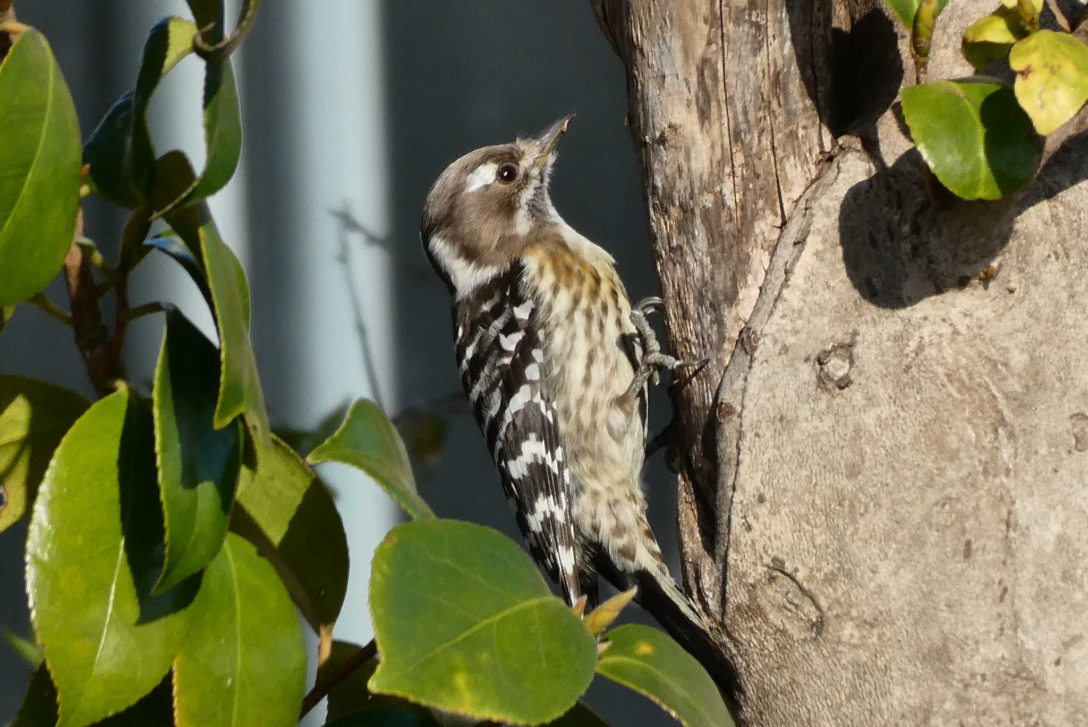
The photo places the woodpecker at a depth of 33.2cm.
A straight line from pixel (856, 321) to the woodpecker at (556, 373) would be 9.3cm long.
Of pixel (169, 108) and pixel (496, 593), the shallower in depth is pixel (496, 593).
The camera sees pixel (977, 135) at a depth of 23.3cm.
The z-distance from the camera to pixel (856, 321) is 25.4cm.
